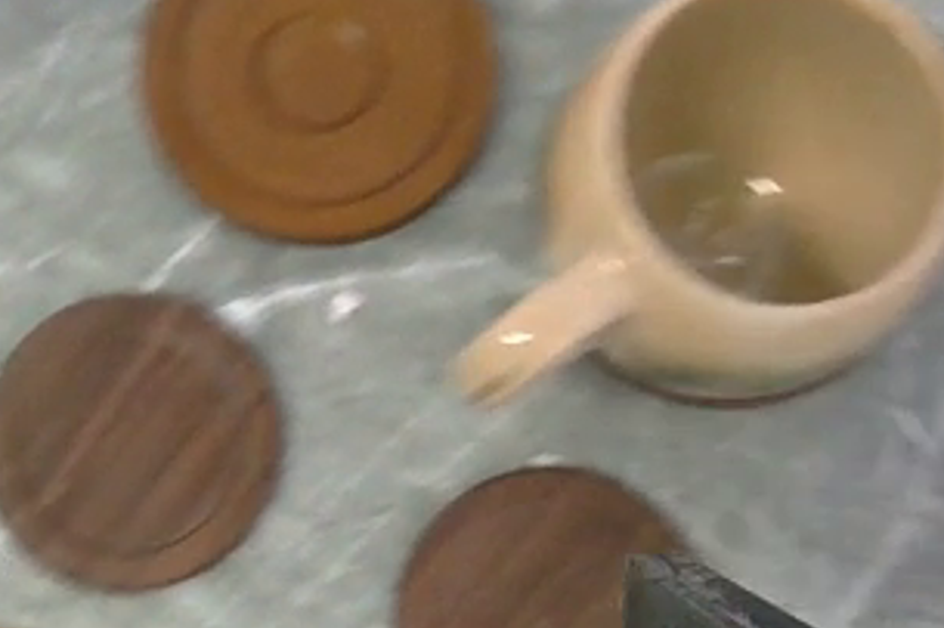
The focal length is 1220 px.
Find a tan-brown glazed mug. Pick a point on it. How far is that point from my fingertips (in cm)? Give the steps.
Where the fingertips would meet: pixel (298, 559), depth ≈ 14.9 cm
Tan-brown glazed mug: pixel (784, 75), depth ≈ 31.2 cm
Forward = object depth - fingertip depth = 31.2 - 14.9 = 16.3 cm
Right of the fingertips ≈ 12.2 cm
Down from the fingertips ≈ -10.6 cm
Total distance = sqrt(forward^2 + right^2 + down^2) = sqrt(16.3^2 + 12.2^2 + (-10.6)^2) = 23.0 cm
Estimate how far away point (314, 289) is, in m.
0.374
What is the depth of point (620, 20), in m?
0.386
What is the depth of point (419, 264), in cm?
37.4
